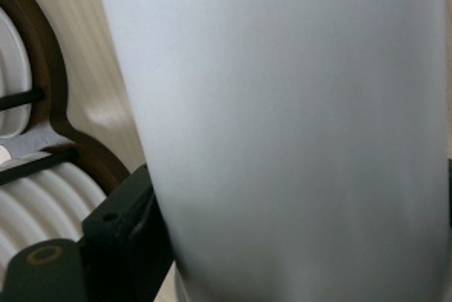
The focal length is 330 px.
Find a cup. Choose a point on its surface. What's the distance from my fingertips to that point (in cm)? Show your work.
Where the fingertips would meet: at (304, 172), depth ≈ 11.4 cm
Cup: at (288, 143), depth ≈ 4.7 cm
Forward = object depth - fingertip depth = 4.7 - 11.4 = -6.7 cm
Right of the fingertips ≈ -0.8 cm
Down from the fingertips ≈ -0.8 cm
Straight-line distance = √(forward² + right² + down²) = √((-6.7)² + (-0.8)² + (-0.8)²) = 6.8 cm
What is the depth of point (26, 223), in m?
0.152
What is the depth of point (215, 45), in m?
0.044
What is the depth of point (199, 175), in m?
0.052
